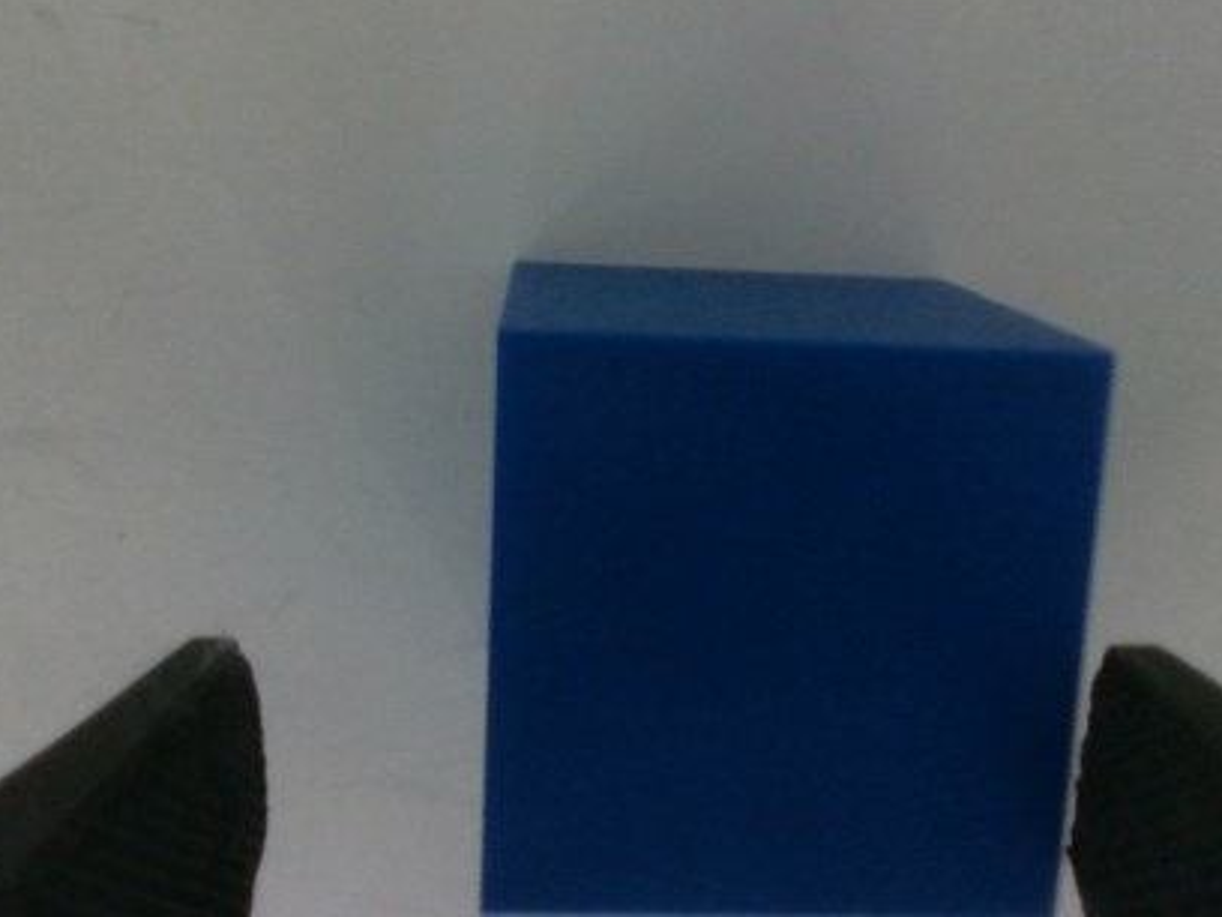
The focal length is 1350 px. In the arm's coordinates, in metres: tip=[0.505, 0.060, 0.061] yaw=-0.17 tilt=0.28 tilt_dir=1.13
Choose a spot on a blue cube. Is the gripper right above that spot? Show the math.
Blue cube: at (798, 585)
Where the gripper would land: (665, 750)
Offset right in the picture: about 0.010 m
Offset up in the picture: about 0.016 m
Picture right, in the arm's axes = (cos(yaw), sin(yaw)) = (cos(-0.17), sin(-0.17)) = (0.986, -0.169)
Picture up, in the arm's axes = (-sin(yaw), cos(yaw)) = (0.169, 0.986)
Move = offset right * picture right + offset up * picture up = 0.010 * (0.986, -0.169) + 0.016 * (0.169, 0.986) = (0.013, 0.014) m
New position = tip + move = (0.505, 0.060) + (0.013, 0.014) = (0.518, 0.074) m
Distance to move = sqrt(0.013^2 + 0.014^2) = 0.019 m
Lined up (within 0.02 m)? 0.019 < 0.02, so yes
